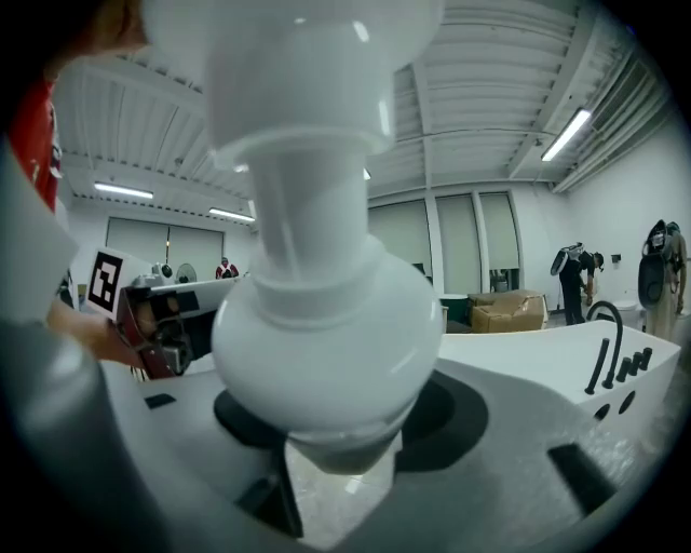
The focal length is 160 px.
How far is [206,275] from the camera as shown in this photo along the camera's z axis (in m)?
4.209

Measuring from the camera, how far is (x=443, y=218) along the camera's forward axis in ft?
9.908

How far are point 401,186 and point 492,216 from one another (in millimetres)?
1990

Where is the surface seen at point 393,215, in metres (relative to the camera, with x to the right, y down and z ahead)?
(1.063, -1.330, 3.570)

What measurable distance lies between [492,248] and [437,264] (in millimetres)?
1164

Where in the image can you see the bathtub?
(529, 351)

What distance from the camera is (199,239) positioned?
4.013 m

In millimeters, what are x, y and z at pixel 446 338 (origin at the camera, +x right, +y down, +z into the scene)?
(632, 419, 909)

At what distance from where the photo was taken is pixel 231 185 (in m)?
2.715

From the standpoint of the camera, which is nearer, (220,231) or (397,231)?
(397,231)

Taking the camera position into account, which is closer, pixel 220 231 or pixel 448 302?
pixel 448 302

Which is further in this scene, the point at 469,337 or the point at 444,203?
the point at 444,203

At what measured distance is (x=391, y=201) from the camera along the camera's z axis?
136.47 inches

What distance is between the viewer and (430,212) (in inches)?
121.35

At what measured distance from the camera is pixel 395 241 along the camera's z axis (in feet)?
11.668

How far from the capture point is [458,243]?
2.883 m

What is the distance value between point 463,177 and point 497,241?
4.606ft

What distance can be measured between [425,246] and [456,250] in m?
0.627
